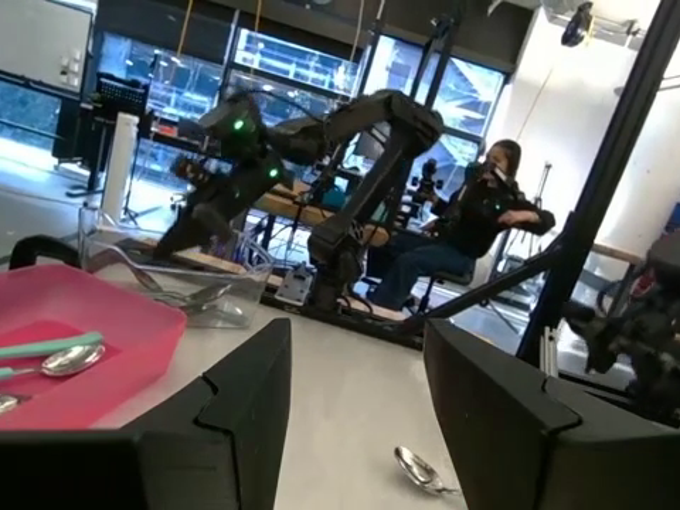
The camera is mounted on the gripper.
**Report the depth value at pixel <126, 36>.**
159.5 inches

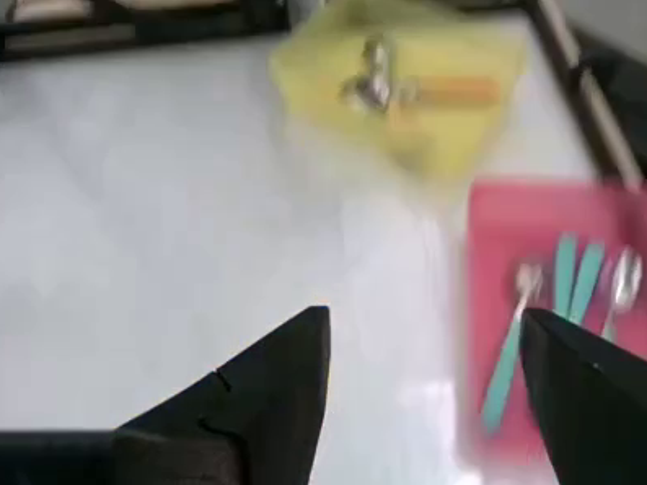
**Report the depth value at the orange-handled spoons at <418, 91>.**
26.4 inches

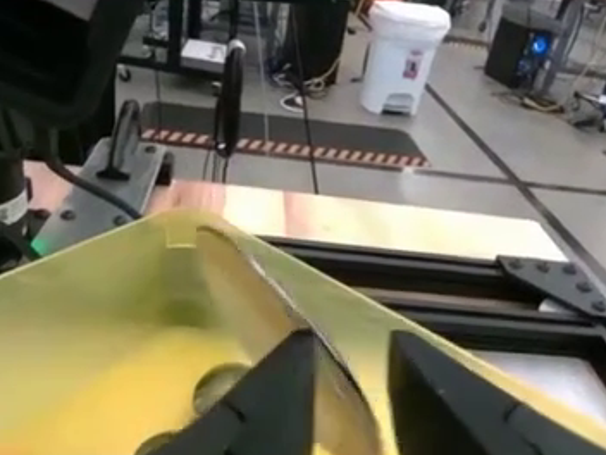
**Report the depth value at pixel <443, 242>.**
16.3 inches

